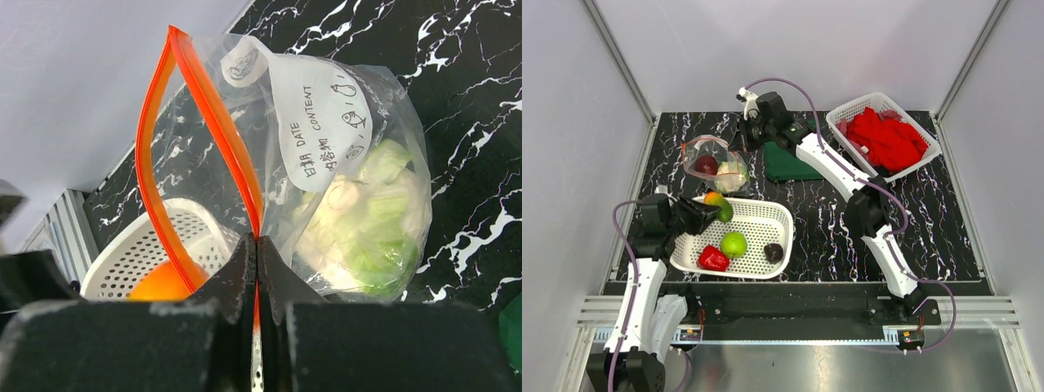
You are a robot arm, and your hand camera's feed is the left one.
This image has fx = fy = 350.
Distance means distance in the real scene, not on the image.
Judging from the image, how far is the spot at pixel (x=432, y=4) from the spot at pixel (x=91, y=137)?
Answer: 52.2 cm
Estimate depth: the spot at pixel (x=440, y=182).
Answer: 30.8 cm
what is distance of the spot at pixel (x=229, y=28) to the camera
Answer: 48.3 cm
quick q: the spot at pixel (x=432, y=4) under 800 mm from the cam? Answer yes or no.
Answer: Yes
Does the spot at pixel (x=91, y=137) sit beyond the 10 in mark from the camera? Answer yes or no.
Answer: Yes
